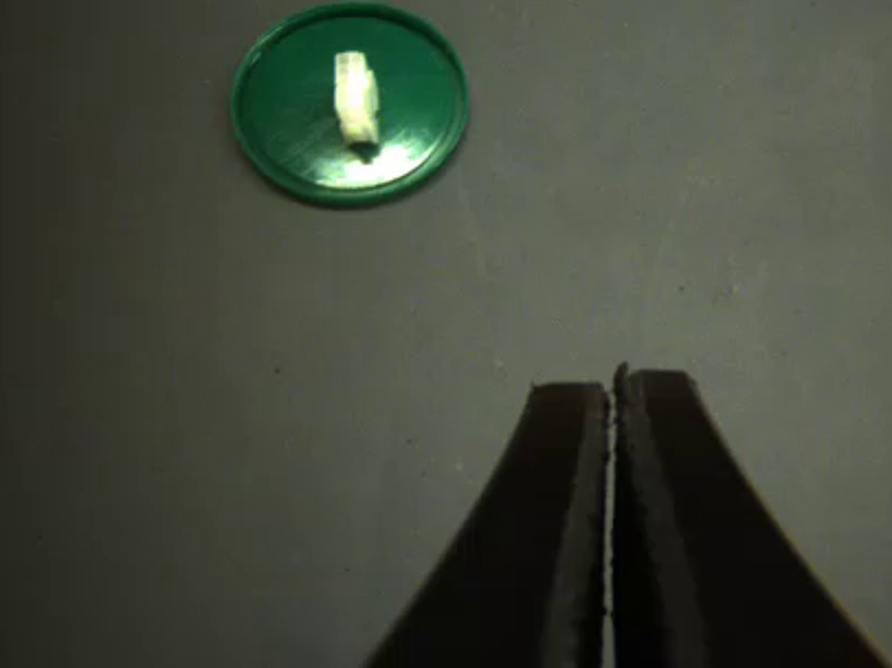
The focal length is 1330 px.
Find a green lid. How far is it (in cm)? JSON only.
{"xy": [411, 106], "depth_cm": 40.1}
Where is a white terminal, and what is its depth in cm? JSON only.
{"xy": [352, 102], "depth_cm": 37.5}
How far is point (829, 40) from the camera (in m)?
0.426
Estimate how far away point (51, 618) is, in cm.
34.0
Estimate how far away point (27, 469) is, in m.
0.353
